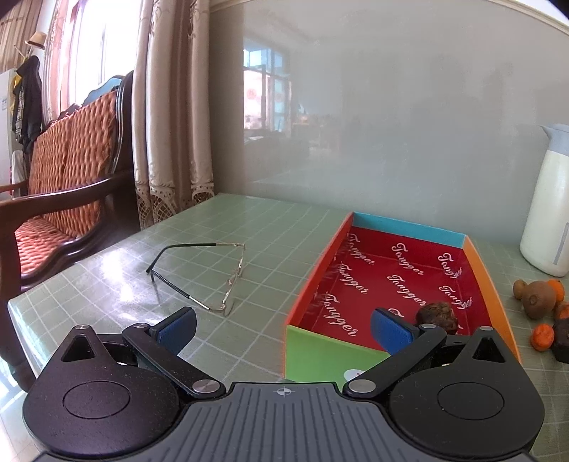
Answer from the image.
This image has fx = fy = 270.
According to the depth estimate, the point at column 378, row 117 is 18.7 inches from the camera.
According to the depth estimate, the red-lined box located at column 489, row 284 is 7.8 inches from the camera.
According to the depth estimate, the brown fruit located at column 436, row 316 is 8.2 inches from the camera.
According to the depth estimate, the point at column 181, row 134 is 23.6 inches from the camera.
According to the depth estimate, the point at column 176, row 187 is 24.9 inches from the camera.
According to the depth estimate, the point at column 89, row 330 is 3.1 inches from the camera.
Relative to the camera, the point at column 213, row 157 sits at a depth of 27.0 inches.
